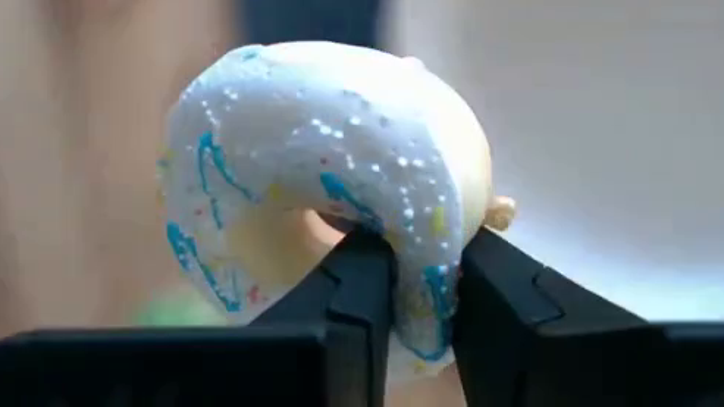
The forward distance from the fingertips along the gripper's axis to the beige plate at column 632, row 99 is 8 centimeters.
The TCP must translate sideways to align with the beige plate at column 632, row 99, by 9 centimeters to the right.
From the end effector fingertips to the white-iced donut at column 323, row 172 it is 3 centimeters.
